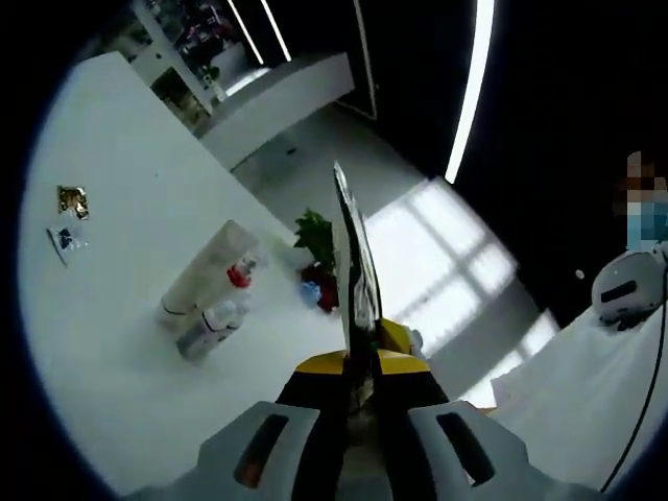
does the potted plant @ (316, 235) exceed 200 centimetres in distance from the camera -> Nope
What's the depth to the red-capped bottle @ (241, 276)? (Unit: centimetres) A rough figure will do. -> 26 centimetres
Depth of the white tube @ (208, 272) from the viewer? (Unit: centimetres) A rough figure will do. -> 21 centimetres
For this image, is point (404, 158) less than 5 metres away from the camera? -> Yep
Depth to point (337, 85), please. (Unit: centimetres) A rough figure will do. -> 231 centimetres
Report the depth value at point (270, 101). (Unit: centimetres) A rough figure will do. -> 204 centimetres
